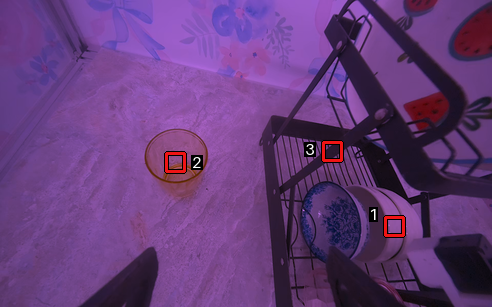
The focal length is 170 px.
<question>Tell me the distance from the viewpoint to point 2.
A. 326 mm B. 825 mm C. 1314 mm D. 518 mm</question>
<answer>A.</answer>
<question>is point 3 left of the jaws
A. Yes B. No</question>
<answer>B.</answer>
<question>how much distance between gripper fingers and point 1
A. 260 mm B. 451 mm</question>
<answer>A.</answer>
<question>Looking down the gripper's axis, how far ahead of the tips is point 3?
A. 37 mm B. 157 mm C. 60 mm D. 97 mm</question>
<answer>D.</answer>
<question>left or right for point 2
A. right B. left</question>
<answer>B.</answer>
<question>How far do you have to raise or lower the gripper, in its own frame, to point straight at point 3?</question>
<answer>14 mm up.</answer>
